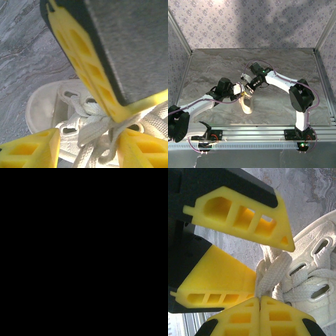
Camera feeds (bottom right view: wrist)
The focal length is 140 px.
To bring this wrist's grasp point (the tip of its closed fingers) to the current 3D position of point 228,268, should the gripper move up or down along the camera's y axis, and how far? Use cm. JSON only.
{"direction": "up", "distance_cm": 2.2}

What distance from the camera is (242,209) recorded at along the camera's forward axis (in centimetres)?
6.7

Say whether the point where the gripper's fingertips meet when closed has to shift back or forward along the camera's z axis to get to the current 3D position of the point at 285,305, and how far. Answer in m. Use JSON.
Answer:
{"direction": "back", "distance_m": 0.017}

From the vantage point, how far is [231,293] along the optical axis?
0.317 ft

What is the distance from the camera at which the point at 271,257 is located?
107 millimetres

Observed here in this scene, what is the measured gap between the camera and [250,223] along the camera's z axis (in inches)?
2.66

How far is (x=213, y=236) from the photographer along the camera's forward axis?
0.282 metres

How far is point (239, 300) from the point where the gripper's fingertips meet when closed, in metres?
0.019

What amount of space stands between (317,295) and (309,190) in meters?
0.145

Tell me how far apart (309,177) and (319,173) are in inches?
0.49

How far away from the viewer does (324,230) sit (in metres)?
0.119

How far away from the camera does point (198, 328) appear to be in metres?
0.278

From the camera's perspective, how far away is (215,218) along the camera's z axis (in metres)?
0.063

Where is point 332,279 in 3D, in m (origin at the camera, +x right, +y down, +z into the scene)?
(0.064, 0.022, 0.105)

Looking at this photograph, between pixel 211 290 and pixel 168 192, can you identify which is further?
pixel 211 290

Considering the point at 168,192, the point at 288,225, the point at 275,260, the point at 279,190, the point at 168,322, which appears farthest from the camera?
the point at 168,322

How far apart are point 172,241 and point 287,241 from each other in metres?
0.079

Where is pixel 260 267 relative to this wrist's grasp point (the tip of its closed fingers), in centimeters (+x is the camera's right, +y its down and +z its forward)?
(0.1, -2.3, 1.6)

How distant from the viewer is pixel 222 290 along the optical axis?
0.093 meters

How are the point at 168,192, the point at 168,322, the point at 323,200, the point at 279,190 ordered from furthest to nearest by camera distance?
1. the point at 168,322
2. the point at 279,190
3. the point at 323,200
4. the point at 168,192

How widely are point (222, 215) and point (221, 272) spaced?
0.053 meters

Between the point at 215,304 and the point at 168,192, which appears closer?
the point at 168,192

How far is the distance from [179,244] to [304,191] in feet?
0.565

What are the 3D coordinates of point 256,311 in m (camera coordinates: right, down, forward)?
(0.002, 0.031, 0.071)

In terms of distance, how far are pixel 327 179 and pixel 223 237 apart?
19.2 cm

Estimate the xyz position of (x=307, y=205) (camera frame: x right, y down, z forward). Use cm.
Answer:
(7.7, -6.4, 18.4)

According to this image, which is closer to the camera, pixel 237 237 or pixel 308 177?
pixel 237 237
